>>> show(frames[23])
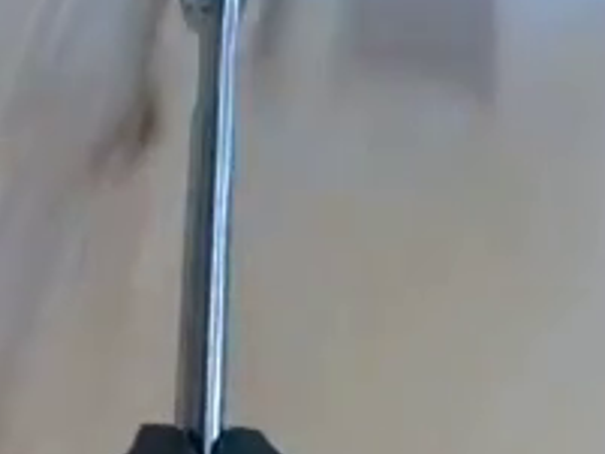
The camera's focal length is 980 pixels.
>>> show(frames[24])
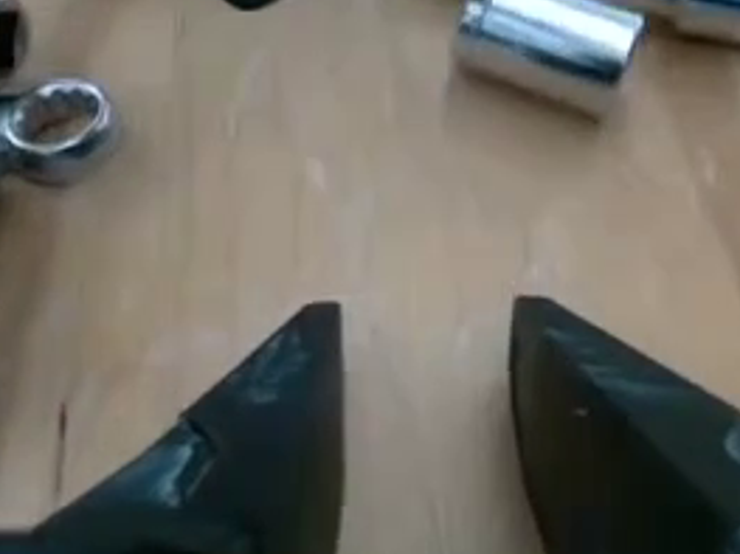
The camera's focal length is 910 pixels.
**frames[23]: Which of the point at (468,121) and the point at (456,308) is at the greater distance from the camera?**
Of the point at (468,121) and the point at (456,308), the one farther from the camera is the point at (468,121).

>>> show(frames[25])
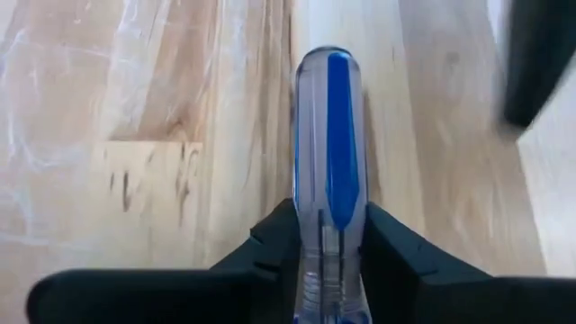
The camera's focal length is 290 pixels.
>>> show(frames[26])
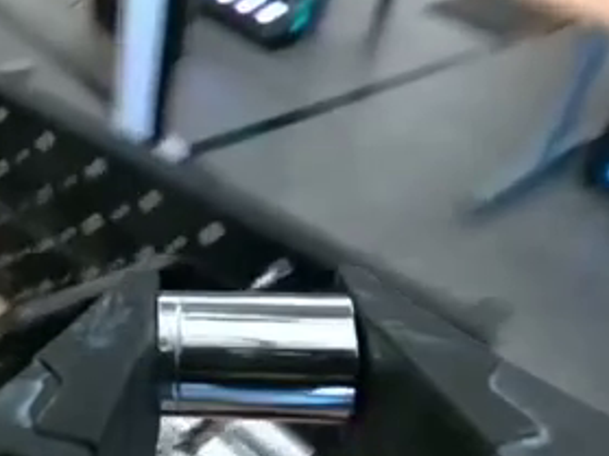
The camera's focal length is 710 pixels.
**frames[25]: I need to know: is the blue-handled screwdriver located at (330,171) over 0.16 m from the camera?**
No

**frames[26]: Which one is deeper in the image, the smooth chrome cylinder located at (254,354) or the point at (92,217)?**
When the point at (92,217) and the smooth chrome cylinder located at (254,354) are compared by camera distance, the farther is the point at (92,217).

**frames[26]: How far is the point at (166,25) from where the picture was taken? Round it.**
The point at (166,25) sits 1.85 m from the camera.

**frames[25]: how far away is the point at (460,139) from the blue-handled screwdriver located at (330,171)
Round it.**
The blue-handled screwdriver located at (330,171) and the point at (460,139) are 0.07 m apart.

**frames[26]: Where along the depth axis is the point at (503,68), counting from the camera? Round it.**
The depth of the point at (503,68) is 3.27 m.

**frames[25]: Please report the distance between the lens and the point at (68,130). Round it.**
The point at (68,130) appears at a camera distance of 0.12 m.

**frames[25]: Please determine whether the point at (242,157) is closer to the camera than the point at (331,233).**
No

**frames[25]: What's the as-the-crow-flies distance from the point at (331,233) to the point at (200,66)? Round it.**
Between the point at (331,233) and the point at (200,66), the distance is 0.09 m.

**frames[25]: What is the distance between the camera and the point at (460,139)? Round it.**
Seen from the camera, the point at (460,139) lies at a depth of 0.12 m.

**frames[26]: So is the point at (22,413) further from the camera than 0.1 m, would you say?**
No

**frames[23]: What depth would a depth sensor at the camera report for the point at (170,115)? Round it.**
The point at (170,115) is at a depth of 0.27 m.

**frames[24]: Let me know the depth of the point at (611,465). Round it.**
The camera sees the point at (611,465) at a depth of 0.08 m.

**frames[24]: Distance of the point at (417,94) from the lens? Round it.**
The point at (417,94) sits 0.15 m from the camera.

